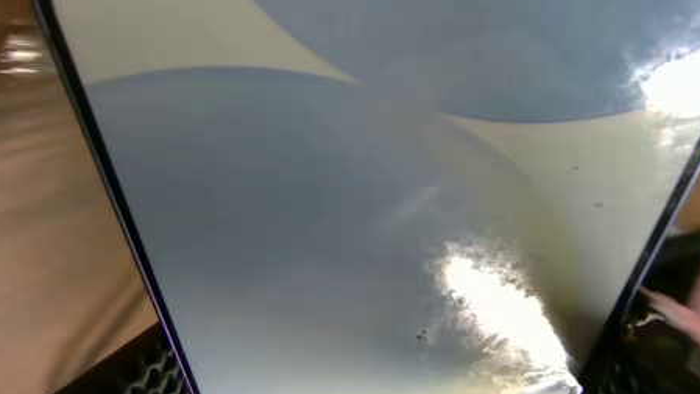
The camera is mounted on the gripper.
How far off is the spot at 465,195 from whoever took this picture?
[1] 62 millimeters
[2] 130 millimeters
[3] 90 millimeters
1
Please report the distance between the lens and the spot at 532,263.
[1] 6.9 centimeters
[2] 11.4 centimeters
1
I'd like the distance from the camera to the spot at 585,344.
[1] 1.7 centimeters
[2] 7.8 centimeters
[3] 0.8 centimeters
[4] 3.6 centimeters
2
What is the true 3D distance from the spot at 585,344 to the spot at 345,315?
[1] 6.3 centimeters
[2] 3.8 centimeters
2
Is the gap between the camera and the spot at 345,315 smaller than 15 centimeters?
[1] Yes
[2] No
1
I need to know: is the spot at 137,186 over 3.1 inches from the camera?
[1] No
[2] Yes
1
